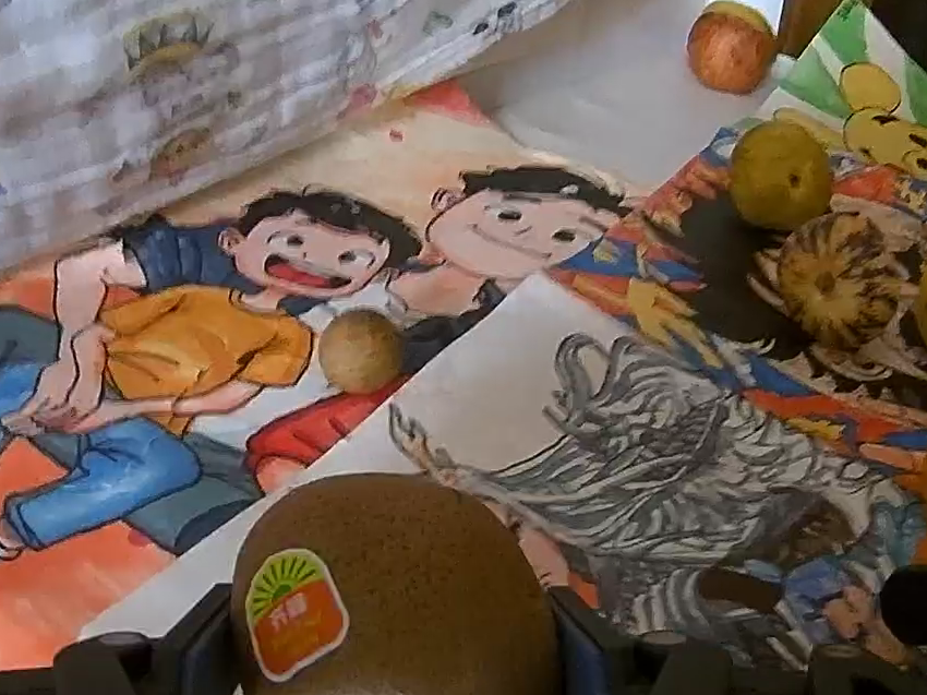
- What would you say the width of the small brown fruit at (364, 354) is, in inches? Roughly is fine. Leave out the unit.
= 1
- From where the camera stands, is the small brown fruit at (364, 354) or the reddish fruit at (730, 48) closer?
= small brown fruit
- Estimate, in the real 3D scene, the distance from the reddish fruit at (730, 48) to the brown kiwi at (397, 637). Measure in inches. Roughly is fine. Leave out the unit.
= 22
